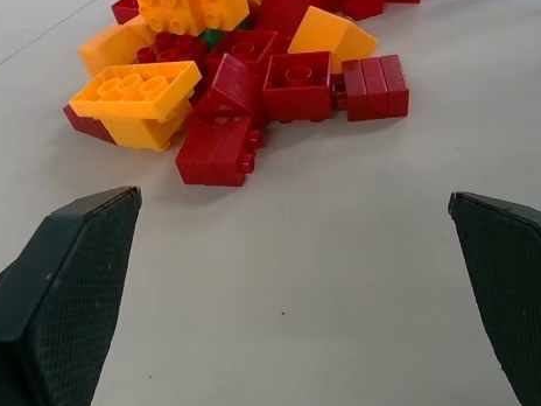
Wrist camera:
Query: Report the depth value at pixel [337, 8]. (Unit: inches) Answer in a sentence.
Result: Pixel [337, 8] is at a depth of 10.0 inches.
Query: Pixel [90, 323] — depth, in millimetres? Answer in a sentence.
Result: The camera sees pixel [90, 323] at a depth of 74 millimetres.
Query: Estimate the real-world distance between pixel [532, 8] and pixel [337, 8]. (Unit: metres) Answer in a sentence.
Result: Pixel [532, 8] and pixel [337, 8] sit about 0.103 metres from each other.
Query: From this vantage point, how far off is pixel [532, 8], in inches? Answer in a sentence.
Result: Pixel [532, 8] is at a depth of 9.4 inches.
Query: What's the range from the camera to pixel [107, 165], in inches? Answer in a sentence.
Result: Seen from the camera, pixel [107, 165] lies at a depth of 8.3 inches.
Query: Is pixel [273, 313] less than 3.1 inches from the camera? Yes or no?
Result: no
